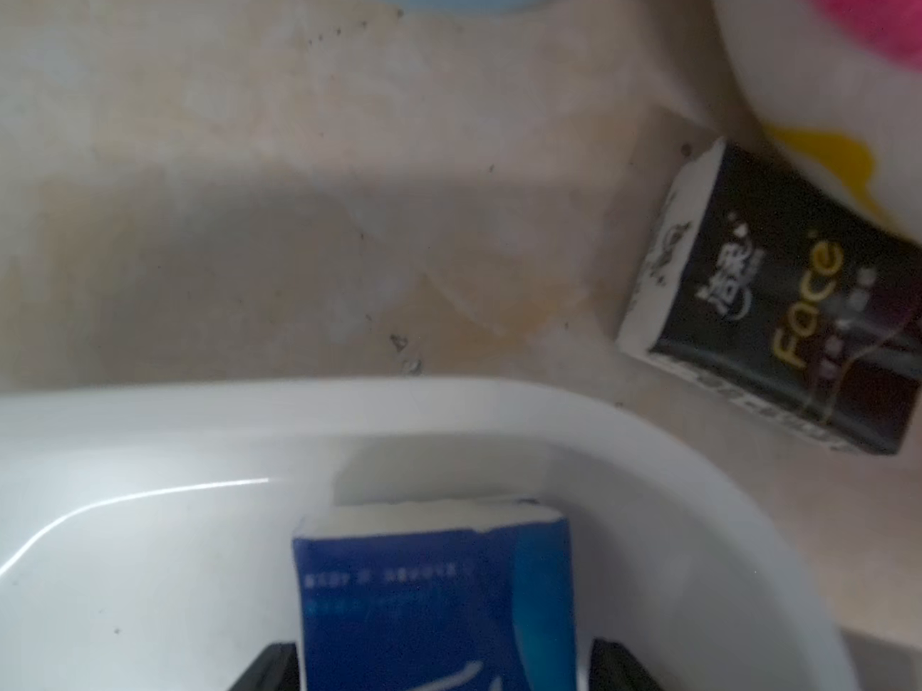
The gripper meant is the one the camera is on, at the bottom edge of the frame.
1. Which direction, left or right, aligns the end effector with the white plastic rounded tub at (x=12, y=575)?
It's left for the white plastic rounded tub at (x=12, y=575).
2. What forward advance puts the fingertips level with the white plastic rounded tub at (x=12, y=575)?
Close to 1.4 cm.
